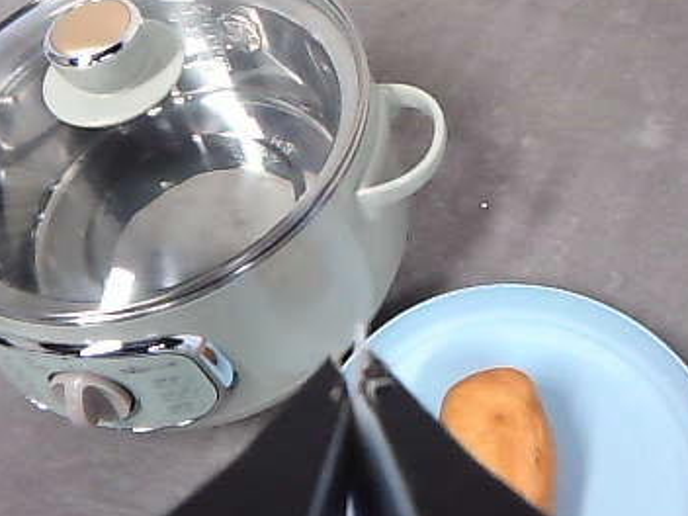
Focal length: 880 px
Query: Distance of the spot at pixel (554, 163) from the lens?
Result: About 54.1cm
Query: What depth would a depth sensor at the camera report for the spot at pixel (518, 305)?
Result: About 47.2cm
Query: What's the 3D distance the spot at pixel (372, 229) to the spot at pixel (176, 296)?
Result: About 10.6cm
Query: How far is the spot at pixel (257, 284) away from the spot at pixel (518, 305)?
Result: About 15.5cm
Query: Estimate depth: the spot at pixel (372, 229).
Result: About 43.4cm
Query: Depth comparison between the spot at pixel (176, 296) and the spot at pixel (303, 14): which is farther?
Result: The spot at pixel (303, 14)
